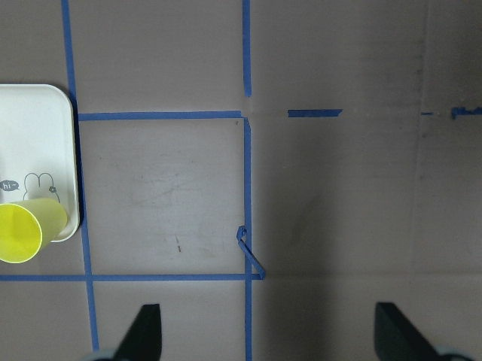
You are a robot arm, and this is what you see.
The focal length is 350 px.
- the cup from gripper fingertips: 44.3 cm
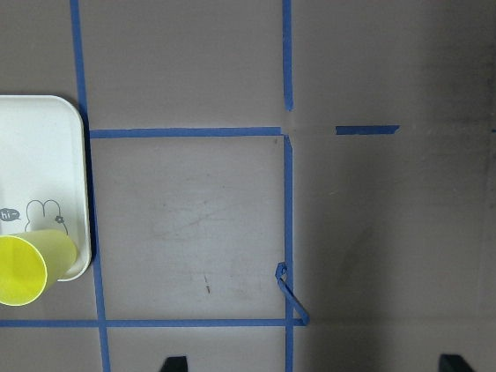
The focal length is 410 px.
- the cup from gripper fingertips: 38.0 cm
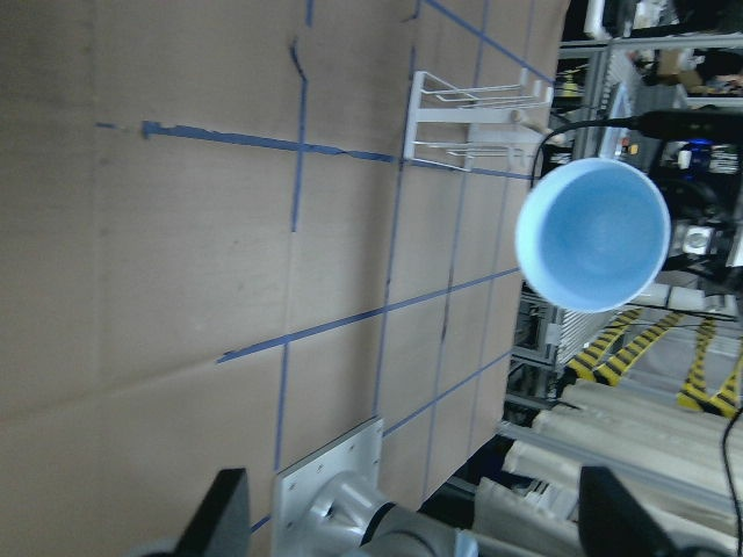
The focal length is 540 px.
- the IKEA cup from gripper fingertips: 24.6 cm
